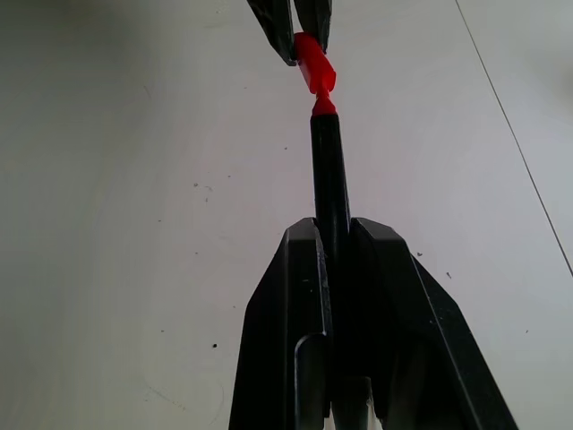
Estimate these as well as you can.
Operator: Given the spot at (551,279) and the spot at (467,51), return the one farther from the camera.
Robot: spot at (467,51)
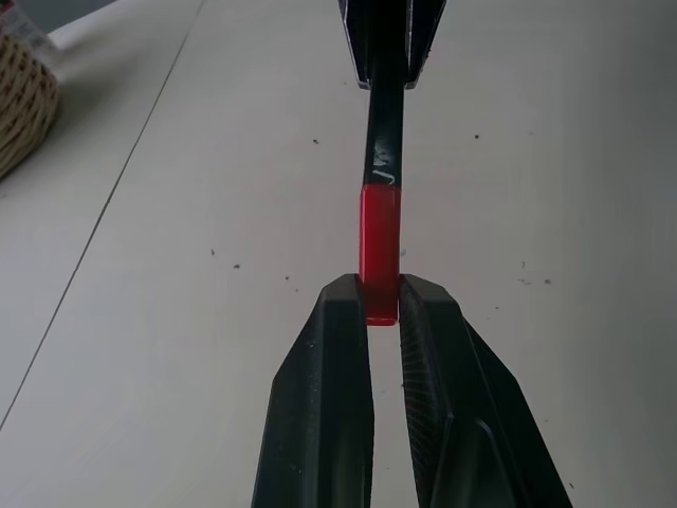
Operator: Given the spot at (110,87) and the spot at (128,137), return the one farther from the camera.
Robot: spot at (110,87)
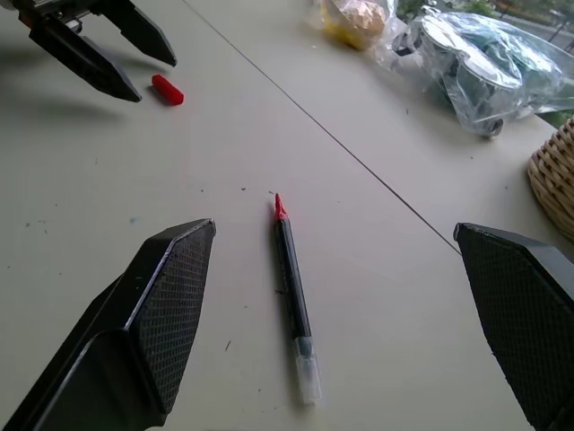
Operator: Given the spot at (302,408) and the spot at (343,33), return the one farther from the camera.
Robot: spot at (343,33)
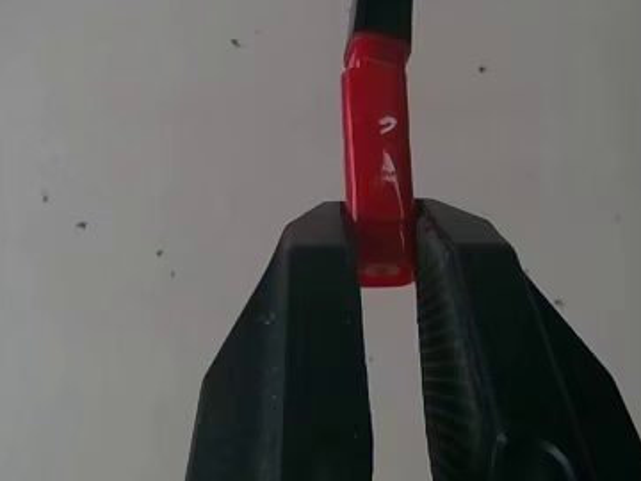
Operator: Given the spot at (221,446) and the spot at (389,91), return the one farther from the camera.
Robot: spot at (389,91)
